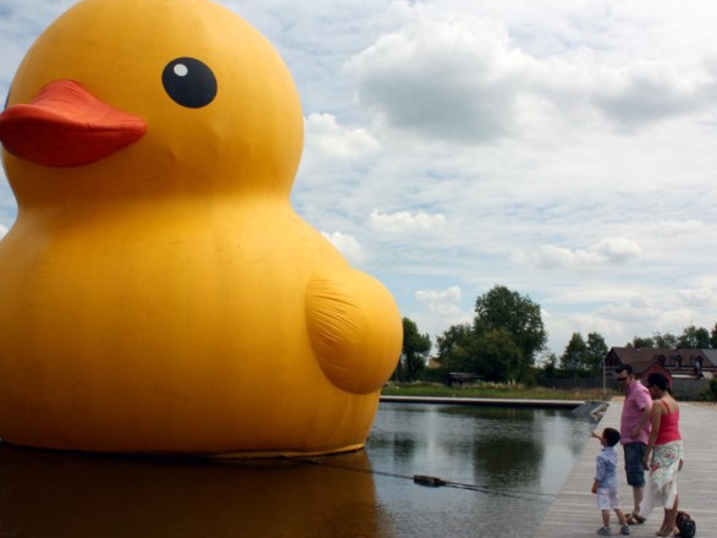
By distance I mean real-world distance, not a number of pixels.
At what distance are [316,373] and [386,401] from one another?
20.5 metres

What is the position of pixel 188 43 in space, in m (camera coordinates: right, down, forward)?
(-2.07, -2.74, 9.48)

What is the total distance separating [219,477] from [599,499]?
13.3 ft

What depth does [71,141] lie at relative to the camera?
8.91m

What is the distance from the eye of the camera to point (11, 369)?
9099 millimetres

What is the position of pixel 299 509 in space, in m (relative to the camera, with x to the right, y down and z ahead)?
(-0.51, 2.10, 6.90)

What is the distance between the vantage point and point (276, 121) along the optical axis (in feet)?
33.2

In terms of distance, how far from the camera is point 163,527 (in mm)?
6047

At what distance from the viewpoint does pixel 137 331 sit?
28.5 feet

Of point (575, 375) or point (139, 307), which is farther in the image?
point (575, 375)

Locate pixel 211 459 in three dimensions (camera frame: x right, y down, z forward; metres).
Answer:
(-1.76, 2.28, 9.43)

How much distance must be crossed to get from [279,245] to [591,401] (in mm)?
22775

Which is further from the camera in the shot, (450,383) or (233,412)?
(450,383)

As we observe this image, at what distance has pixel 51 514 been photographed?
6.36 metres

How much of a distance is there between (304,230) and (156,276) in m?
2.20

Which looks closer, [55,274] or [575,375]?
[55,274]

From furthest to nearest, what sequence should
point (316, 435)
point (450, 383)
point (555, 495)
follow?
point (450, 383) > point (316, 435) > point (555, 495)

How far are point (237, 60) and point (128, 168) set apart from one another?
191 cm

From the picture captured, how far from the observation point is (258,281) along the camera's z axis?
29.8 ft

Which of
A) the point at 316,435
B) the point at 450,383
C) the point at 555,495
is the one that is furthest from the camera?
the point at 450,383

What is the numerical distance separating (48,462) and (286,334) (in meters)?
3.07

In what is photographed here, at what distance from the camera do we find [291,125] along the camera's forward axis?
10.5 m

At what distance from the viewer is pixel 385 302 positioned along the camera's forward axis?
9.72 metres
